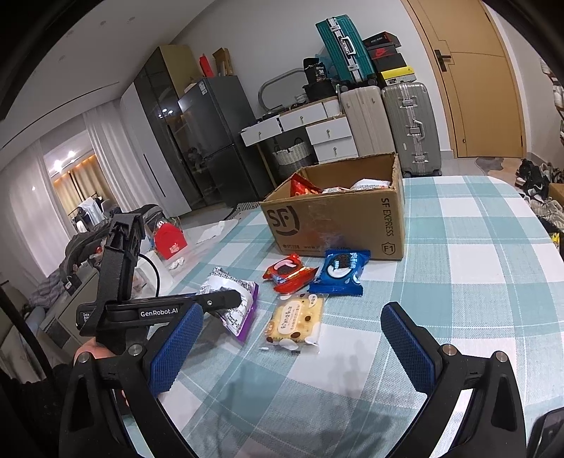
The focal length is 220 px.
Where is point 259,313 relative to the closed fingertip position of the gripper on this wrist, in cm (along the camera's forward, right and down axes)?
(16.5, -4.7, 6.1)

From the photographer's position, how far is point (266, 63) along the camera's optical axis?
5.953 feet

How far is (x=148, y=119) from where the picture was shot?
7.951ft

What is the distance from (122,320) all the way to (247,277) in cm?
26.2

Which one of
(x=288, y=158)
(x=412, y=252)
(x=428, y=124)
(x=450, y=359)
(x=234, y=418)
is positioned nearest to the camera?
(x=450, y=359)

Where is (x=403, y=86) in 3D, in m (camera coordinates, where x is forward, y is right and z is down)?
(1.120, 0.821, -1.167)

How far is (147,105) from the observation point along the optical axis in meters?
2.278

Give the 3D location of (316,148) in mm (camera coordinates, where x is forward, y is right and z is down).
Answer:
(1786, 211, -849)

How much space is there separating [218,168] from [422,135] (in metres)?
2.168

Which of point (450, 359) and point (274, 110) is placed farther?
point (274, 110)

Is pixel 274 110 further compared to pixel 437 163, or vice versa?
pixel 274 110

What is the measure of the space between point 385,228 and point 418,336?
0.206 m

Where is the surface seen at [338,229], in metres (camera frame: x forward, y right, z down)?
(0.298, 0.064, -0.020)

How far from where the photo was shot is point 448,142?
1.597 meters

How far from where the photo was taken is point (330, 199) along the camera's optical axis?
10.75 inches

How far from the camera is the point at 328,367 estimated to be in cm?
19.5

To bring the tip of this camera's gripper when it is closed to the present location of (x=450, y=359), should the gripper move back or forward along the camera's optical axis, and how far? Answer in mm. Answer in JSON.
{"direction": "back", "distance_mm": 73}

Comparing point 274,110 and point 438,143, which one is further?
point 274,110

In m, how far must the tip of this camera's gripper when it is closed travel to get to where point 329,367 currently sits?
0.116

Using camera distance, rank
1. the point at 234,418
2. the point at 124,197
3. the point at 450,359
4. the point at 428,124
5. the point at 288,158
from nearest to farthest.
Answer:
the point at 450,359
the point at 234,418
the point at 428,124
the point at 288,158
the point at 124,197

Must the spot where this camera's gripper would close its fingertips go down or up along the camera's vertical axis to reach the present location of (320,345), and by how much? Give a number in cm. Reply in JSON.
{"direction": "down", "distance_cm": 7.6}

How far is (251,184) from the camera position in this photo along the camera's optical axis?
228.4 cm

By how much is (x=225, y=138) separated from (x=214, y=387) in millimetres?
2363

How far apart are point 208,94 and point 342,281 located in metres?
2.440

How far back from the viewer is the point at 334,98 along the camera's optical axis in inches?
56.29

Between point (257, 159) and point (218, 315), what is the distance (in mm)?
2297

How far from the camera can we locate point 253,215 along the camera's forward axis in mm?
636
